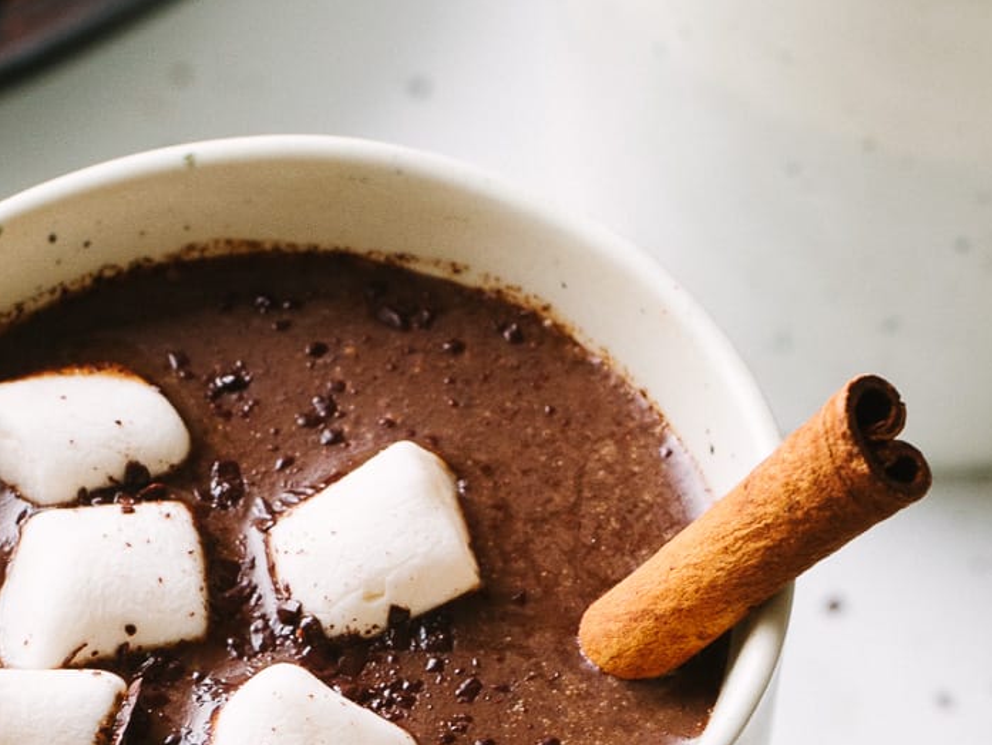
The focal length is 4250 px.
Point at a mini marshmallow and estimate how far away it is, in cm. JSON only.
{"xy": [70, 432], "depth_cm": 37.4}
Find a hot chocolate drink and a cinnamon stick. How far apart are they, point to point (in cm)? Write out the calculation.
Hot chocolate drink: pixel (222, 506), depth ≈ 37.9 cm
Cinnamon stick: pixel (762, 534), depth ≈ 33.5 cm
Gap in the image plane ≈ 4.3 cm
Depth gap = 37.9 − 33.5 = 4.4 cm
Straight-line distance = √(gap in the image plane² + depth gap²) = √(4.3² + 4.4²) = 6.2 cm
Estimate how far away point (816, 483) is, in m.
0.333
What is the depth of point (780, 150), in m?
0.448
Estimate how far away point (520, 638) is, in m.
0.366
